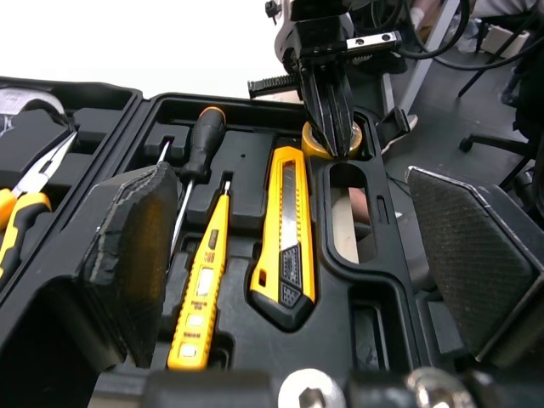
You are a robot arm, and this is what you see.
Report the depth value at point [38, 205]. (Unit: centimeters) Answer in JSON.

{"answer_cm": 19.9}

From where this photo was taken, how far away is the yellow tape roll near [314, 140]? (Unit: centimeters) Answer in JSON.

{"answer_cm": 25.5}

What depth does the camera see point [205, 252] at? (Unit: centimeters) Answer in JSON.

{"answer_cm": 19.8}

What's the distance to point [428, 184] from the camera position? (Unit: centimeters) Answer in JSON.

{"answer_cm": 8.9}

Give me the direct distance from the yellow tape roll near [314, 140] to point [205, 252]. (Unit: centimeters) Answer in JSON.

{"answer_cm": 12.1}

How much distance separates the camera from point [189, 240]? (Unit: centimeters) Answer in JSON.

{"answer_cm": 21.6}

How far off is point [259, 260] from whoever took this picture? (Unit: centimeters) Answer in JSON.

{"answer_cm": 19.8}

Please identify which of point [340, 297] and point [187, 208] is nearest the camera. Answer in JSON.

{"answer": "point [340, 297]"}

